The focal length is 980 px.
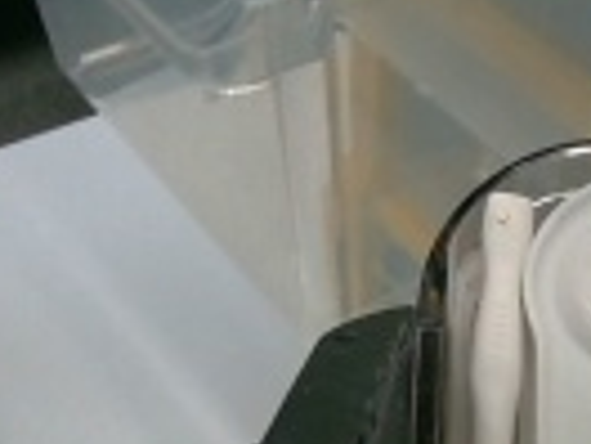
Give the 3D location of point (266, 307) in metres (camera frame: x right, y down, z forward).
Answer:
(-0.012, 0.041, 0.475)

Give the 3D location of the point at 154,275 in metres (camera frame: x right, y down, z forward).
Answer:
(-0.064, 0.027, 0.492)

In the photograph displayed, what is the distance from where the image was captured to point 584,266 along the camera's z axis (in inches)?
3.22

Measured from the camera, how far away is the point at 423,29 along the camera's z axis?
0.158m

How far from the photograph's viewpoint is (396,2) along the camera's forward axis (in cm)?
14.9

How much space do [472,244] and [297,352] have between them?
37.1 centimetres

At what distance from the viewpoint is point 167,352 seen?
1.503ft

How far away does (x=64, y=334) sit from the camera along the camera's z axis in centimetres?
46.8

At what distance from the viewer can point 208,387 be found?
44.2 cm

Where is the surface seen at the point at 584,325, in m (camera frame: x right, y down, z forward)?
(0.024, 0.009, 0.079)

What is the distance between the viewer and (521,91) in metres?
0.182

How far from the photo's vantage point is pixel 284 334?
0.462 m

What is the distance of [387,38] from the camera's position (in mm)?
153
